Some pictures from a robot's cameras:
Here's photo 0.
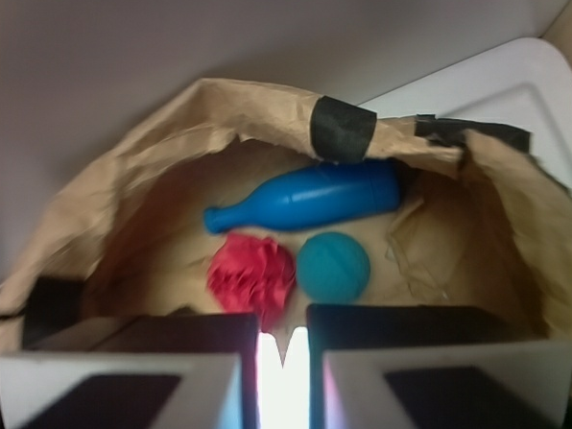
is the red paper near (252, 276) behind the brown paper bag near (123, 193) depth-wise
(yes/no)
yes

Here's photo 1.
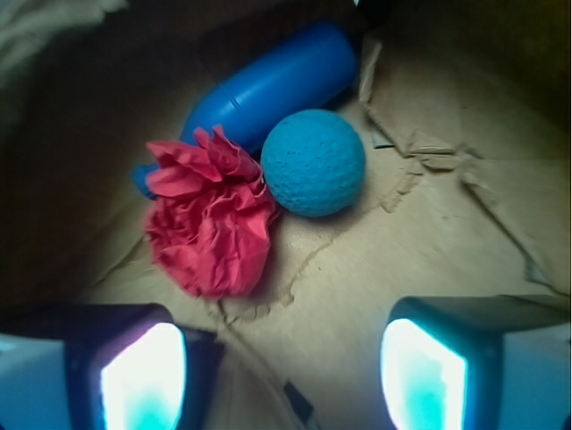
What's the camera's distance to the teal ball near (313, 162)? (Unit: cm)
10.1

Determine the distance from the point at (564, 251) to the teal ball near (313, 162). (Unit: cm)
9.9

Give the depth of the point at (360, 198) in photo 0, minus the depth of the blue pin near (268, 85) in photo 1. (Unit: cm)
4.5

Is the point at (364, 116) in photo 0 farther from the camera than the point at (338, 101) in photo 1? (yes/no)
no

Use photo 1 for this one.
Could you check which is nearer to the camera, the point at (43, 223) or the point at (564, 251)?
point at (564, 251)

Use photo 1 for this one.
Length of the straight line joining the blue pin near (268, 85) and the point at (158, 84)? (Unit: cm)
5.2

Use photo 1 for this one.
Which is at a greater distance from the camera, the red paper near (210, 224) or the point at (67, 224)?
point at (67, 224)

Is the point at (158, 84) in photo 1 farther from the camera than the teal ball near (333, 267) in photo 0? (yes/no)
no

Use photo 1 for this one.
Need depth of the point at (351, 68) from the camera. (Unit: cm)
13.0

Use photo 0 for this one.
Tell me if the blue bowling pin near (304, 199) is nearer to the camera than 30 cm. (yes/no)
yes

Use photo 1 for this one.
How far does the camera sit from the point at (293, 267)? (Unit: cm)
12.2

